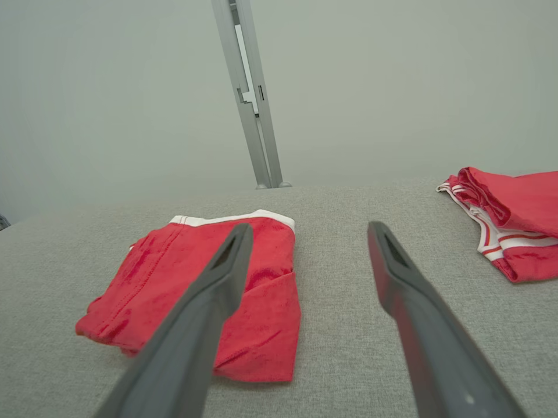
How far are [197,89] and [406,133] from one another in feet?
1.769

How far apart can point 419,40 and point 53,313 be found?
0.775m

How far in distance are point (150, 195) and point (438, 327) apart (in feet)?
3.176

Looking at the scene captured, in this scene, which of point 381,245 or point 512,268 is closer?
point 381,245

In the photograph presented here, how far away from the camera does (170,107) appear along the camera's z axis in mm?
775

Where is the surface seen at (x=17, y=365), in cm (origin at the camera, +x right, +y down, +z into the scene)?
(-23.2, 13.9, 26.0)

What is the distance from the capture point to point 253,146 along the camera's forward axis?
0.790m

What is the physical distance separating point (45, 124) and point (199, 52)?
538 millimetres

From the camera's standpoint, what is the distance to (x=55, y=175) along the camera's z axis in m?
0.954

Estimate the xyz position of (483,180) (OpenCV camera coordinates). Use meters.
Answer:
(0.232, -0.033, 0.306)

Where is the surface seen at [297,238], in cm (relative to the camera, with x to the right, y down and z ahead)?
(2.3, 3.5, 33.7)

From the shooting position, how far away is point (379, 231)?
9.9 cm

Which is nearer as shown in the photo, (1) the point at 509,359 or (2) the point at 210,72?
(1) the point at 509,359

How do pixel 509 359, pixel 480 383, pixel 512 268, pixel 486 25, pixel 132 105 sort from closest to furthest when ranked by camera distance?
1. pixel 480 383
2. pixel 509 359
3. pixel 512 268
4. pixel 486 25
5. pixel 132 105

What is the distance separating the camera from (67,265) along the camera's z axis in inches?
14.98

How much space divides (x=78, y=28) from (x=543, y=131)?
3.803ft

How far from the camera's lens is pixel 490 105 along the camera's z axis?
0.629 m

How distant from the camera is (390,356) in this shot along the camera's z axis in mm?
200

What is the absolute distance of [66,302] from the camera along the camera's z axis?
1.040ft

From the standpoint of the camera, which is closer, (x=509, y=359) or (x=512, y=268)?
(x=509, y=359)

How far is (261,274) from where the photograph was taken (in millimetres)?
244

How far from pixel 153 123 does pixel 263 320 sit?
74.3cm

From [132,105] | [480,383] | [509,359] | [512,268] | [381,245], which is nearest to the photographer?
[480,383]
